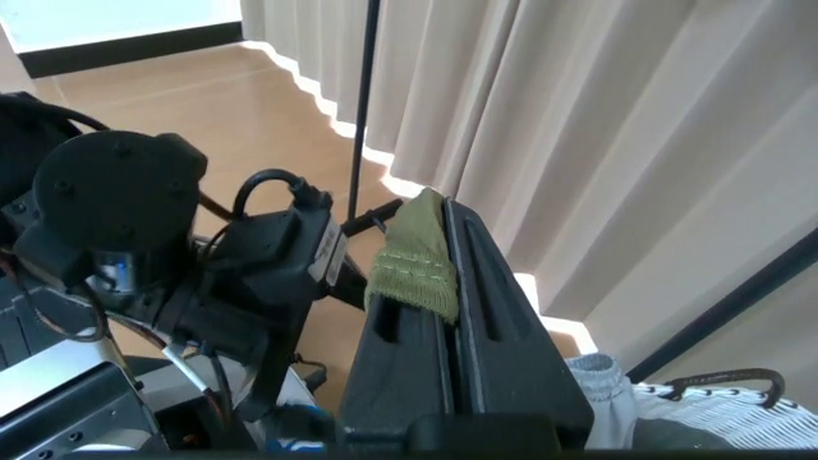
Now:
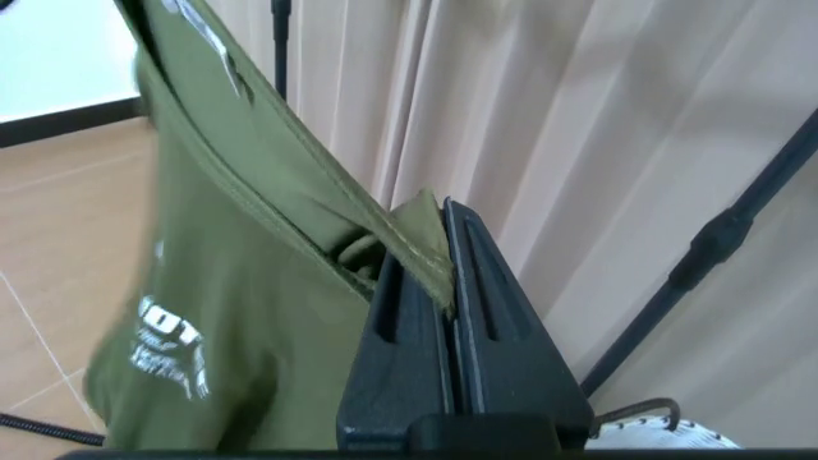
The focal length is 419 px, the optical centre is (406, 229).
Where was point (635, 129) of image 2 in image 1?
[785, 66]
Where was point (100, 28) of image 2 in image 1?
out of view
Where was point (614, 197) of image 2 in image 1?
[736, 149]
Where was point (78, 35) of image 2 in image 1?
out of view
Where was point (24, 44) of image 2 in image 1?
out of view
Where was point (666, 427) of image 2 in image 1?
[761, 403]
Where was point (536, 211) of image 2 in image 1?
[635, 160]
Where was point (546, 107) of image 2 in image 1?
[671, 39]
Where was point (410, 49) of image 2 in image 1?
out of view
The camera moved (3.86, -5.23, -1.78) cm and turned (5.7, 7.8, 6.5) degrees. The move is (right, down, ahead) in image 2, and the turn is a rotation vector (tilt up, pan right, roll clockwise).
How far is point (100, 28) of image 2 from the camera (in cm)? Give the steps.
In image 1: out of view, so can't triangulate
Depth by eye ≈ 141.9 cm
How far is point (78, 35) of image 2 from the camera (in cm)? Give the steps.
In image 1: out of view, so can't triangulate
Depth by eye ≈ 141.6 cm
